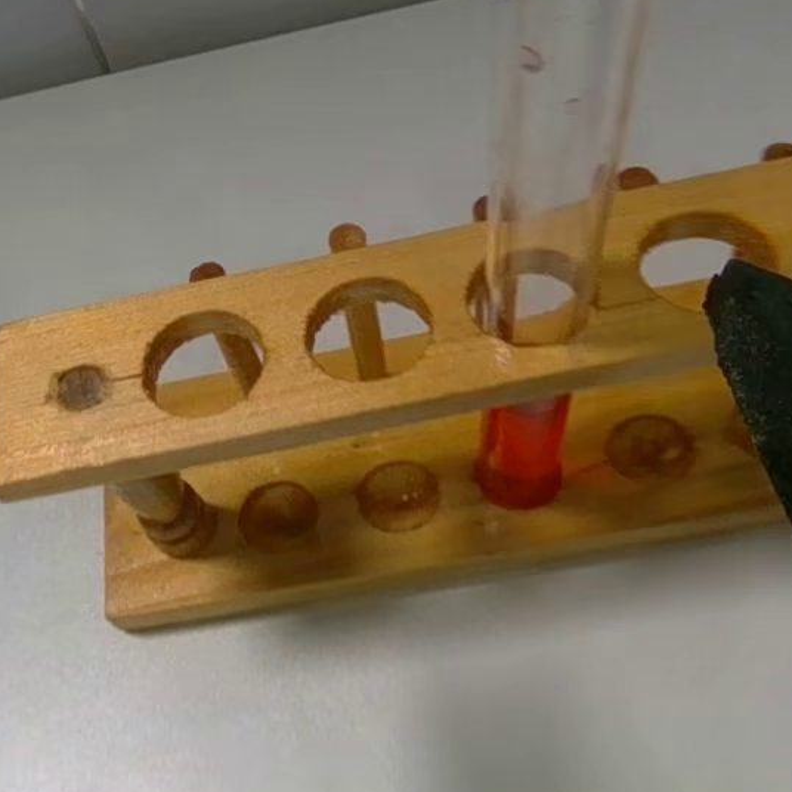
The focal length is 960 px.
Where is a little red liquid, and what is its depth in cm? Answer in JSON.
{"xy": [523, 432], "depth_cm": 19.3}
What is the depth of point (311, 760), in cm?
21.1
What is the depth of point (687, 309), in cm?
15.8
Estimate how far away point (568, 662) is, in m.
0.211
